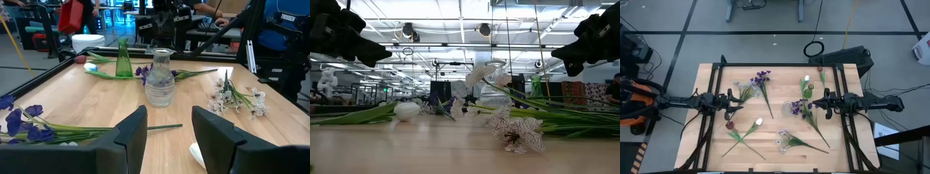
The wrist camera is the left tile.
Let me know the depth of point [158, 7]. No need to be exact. 52 cm
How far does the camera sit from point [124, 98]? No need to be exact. 42 cm
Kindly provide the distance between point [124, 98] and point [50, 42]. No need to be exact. 383 cm
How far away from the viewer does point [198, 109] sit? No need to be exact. 10 cm
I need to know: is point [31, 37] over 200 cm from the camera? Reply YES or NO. YES
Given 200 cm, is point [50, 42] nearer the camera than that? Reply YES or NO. NO
